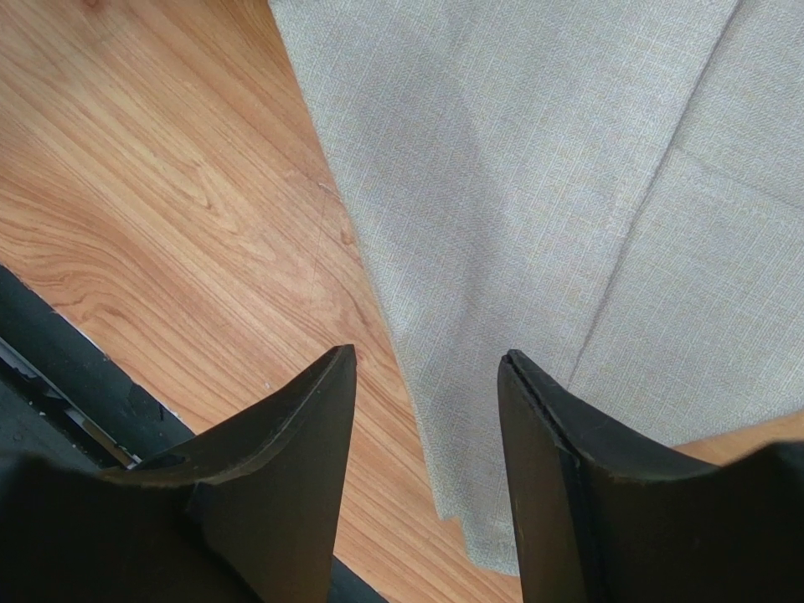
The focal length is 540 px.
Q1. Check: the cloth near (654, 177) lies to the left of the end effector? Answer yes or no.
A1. No.

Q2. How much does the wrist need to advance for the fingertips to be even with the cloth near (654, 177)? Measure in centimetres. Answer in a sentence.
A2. To be level with the cloth near (654, 177), the gripper must still advance 8.9cm.

